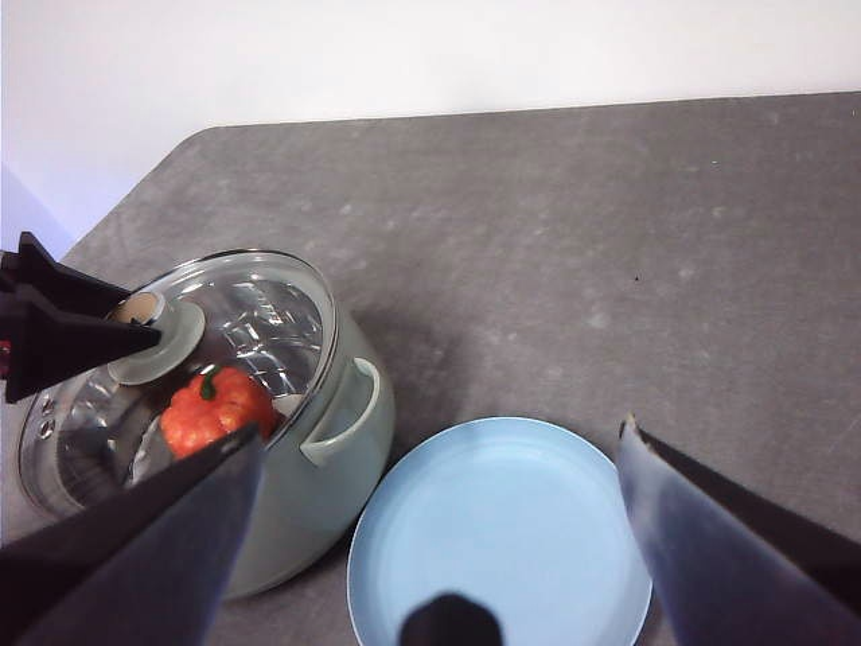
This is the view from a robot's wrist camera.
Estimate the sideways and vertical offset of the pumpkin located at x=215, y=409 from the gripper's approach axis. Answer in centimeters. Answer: 16.4 cm to the left, 14.8 cm down
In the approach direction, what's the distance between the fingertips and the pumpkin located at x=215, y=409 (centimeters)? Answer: About 27.5 cm
